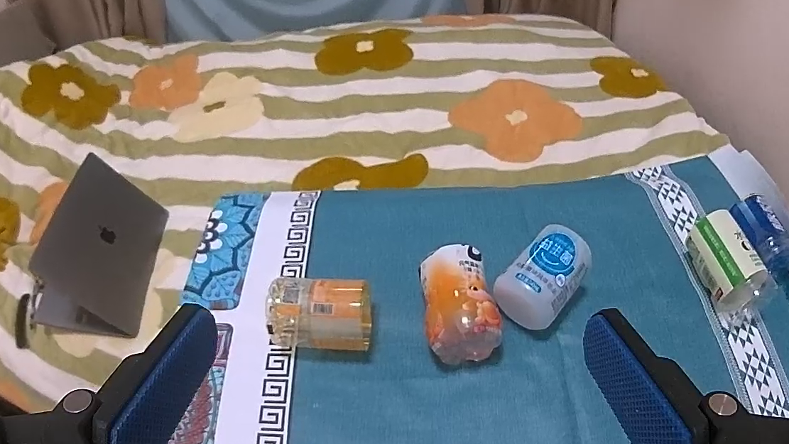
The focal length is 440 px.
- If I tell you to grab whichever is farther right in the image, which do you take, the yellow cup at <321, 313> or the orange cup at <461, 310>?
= the orange cup
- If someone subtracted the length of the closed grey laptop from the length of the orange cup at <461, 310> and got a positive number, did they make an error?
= yes
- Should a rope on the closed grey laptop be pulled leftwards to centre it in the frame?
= no
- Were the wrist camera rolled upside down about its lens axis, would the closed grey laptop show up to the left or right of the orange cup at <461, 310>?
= right
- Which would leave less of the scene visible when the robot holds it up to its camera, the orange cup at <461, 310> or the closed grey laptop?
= the closed grey laptop
